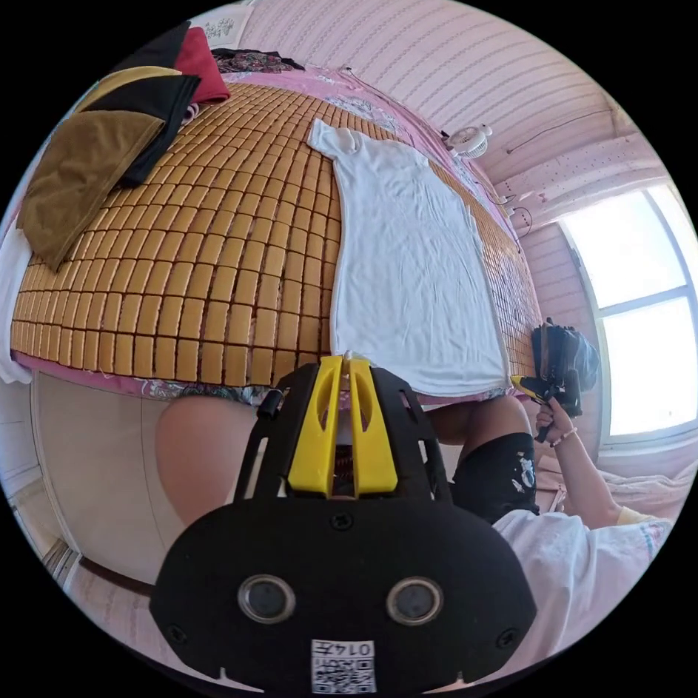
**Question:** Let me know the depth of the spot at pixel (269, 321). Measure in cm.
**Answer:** 20.0 centimeters.

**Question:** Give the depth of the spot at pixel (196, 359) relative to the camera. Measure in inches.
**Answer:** 6.4 inches.

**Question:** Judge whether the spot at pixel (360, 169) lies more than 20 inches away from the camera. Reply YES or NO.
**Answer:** NO.

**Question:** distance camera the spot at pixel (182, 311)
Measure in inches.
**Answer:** 6.3 inches.

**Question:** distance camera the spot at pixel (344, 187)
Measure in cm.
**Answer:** 28.7 centimeters.

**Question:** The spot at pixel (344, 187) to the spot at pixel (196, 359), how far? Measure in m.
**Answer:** 0.331 meters.

